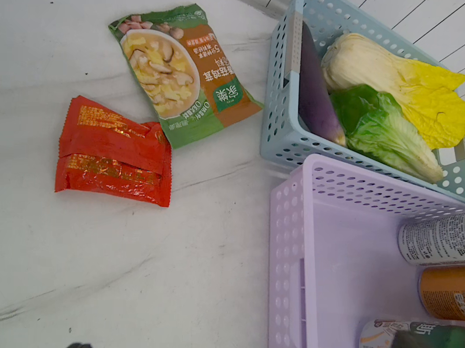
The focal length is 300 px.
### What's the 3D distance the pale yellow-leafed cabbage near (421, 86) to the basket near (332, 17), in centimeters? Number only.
14.1

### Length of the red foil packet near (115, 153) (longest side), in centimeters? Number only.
9.8

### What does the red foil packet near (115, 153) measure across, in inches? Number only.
2.6

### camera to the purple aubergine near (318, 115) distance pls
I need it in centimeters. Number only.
33.8

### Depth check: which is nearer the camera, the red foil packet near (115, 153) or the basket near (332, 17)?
red foil packet

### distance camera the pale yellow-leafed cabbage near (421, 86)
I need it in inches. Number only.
15.1

